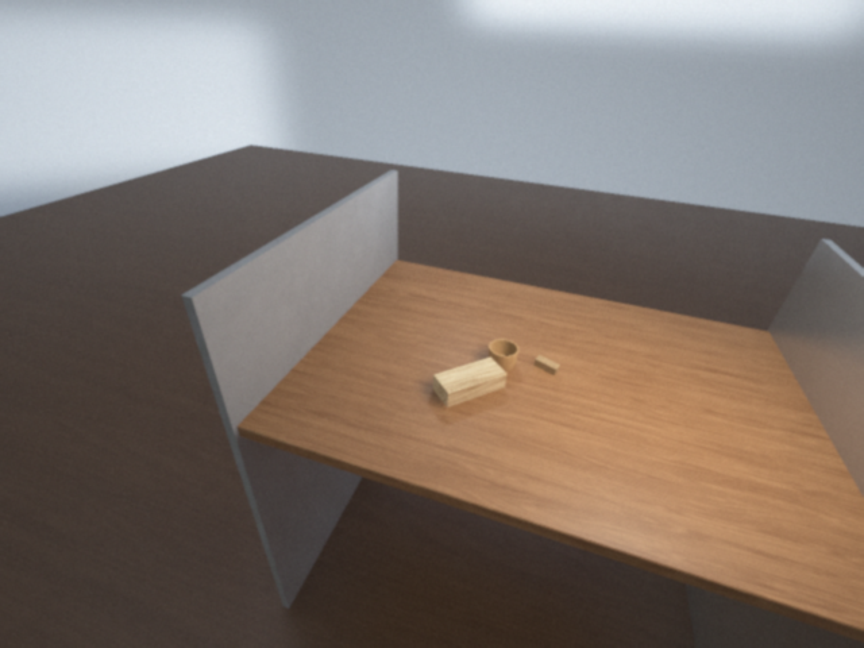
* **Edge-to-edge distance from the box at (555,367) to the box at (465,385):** 11.1 centimeters
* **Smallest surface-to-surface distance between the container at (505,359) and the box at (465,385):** 1.0 centimeters
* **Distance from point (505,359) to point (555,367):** 12.2 centimeters
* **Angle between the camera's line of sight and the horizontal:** 34 deg
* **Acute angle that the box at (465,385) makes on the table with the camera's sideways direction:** 28 deg
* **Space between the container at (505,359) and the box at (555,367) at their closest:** 4.4 centimeters
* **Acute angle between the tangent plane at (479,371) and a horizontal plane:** 0 deg
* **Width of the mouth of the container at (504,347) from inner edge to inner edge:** 6.4 centimeters
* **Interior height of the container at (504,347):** 4.3 centimeters
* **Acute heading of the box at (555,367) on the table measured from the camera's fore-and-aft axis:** 51 deg
